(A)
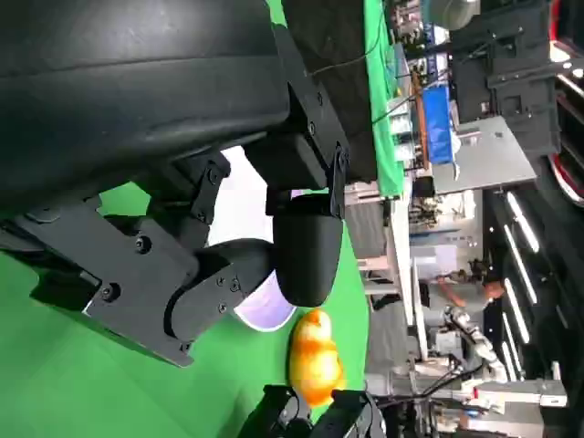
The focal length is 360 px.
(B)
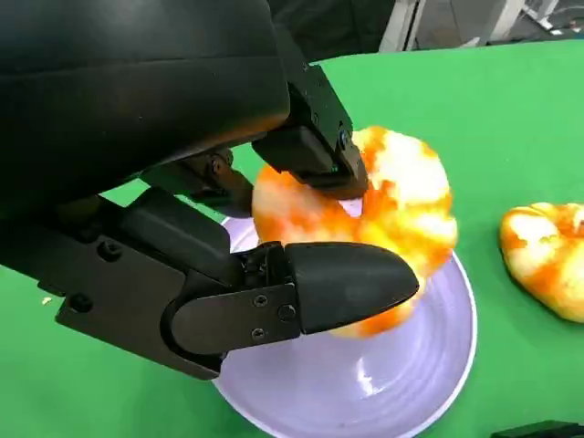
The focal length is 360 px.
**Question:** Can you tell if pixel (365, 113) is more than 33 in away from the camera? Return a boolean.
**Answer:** false

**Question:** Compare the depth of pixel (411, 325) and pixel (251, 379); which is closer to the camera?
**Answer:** pixel (251, 379)

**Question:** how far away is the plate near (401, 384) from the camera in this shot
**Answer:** about 9.1 in

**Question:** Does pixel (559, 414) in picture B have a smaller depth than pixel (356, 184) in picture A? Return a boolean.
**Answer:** true

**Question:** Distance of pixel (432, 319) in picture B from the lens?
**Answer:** about 10.2 in

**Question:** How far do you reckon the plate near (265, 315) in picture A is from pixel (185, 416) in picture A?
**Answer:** about 4.3 in

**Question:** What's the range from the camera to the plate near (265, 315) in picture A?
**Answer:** about 12.4 in

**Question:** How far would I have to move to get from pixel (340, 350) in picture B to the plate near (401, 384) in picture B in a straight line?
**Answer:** about 1.7 in

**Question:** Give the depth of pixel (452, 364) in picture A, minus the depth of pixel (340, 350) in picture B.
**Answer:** 98.2 in

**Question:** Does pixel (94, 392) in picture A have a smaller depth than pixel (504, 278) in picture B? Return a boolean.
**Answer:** true

